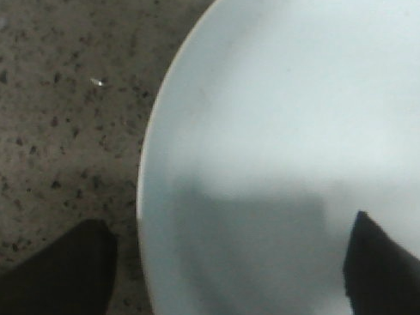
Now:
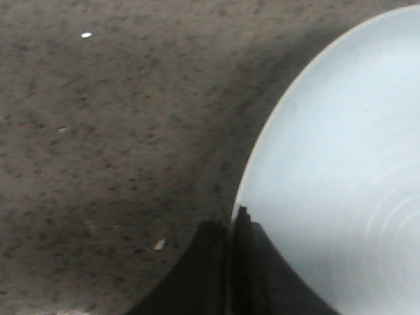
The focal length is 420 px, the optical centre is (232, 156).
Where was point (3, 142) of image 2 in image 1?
[101, 110]
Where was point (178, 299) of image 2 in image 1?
on the gripper
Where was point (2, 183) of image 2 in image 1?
[98, 161]
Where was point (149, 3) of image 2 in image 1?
out of view
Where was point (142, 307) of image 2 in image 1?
on the gripper
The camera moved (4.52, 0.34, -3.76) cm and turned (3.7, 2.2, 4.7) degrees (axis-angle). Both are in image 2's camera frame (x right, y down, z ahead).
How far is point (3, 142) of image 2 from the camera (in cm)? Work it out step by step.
Same point in image 1: (101, 110)
Lens distortion: small
Without the rotation = (101, 110) rotated by (-3.7, -2.2, -4.7) degrees = (81, 148)
Parallax in x = 81 − 3 = 78 px
Pixels from centre = 81 − 232 = -151 px
Depth = (focal length × move right − pixels from centre × move ahead) ÷ parallax = (420 × 4.52 − (-151) × (-3.76)) ÷ 78 = (1898.4 − 567.76) ÷ 78 = 1330.64 ÷ 78 = 17.1 cm
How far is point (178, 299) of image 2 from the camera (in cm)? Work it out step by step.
Same point in image 1: it moves with the camera, so can't triangulate
Depth ≈ 7.8 cm
